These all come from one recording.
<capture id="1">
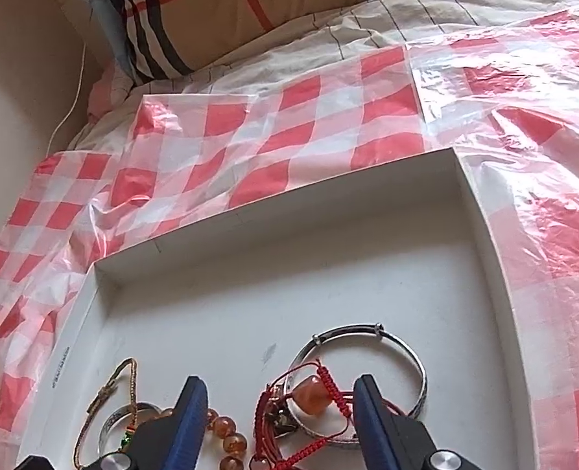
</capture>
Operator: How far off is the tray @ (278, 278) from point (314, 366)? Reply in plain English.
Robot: approx 2.8 inches
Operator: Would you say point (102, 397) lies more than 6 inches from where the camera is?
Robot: yes
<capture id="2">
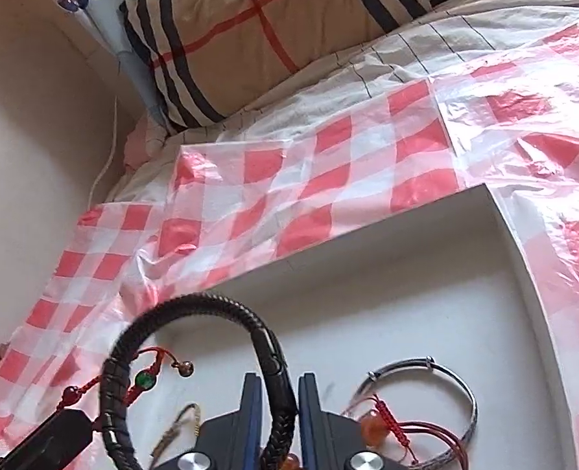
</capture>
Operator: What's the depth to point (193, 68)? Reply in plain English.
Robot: Approximately 32.3 inches.
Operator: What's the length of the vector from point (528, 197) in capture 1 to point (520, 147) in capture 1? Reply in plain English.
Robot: About 2.0 inches.
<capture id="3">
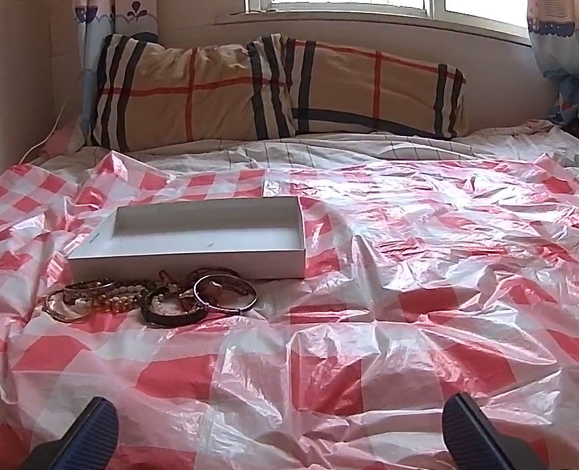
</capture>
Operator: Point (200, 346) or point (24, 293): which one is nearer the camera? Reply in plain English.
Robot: Point (200, 346) is closest.
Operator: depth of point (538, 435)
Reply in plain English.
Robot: 7.5 inches from the camera.
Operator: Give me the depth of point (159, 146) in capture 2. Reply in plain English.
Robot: 36.3 inches, roughly.
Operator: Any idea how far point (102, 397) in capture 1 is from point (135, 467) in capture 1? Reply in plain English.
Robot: Roughly 8.2 inches.
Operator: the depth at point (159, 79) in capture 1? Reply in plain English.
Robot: 33.7 inches, roughly.
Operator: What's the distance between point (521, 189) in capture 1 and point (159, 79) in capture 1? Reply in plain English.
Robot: ~33.6 inches
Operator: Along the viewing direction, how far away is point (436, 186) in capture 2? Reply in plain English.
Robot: Point (436, 186) in capture 2 sits about 11.8 inches away.
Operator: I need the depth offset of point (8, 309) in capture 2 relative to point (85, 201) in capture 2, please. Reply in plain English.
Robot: Roughly -10.5 inches.
